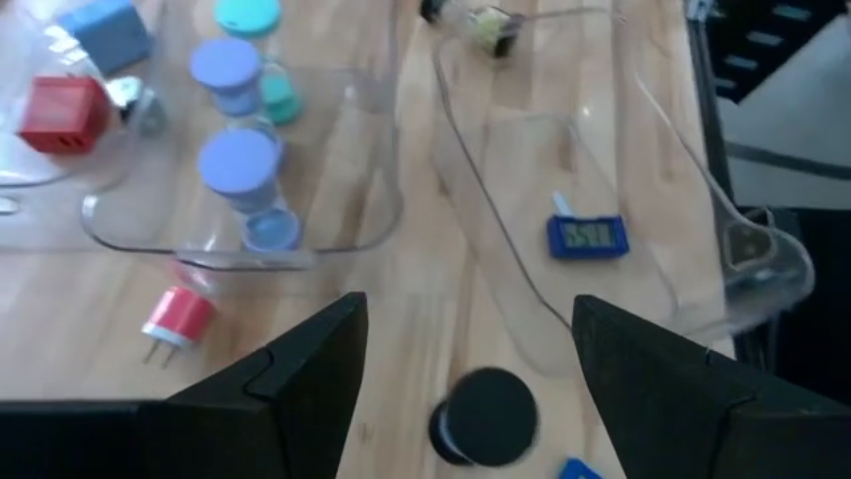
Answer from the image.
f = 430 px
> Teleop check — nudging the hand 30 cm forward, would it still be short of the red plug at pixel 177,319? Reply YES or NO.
NO
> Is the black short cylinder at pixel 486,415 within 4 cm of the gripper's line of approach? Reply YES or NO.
NO
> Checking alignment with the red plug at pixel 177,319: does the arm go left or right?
Left
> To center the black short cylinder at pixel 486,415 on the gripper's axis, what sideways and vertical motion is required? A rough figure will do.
Right: 2 cm and down: 9 cm
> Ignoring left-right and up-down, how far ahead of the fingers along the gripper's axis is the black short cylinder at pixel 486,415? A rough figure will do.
7 cm
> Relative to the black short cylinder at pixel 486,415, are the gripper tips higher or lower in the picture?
Higher
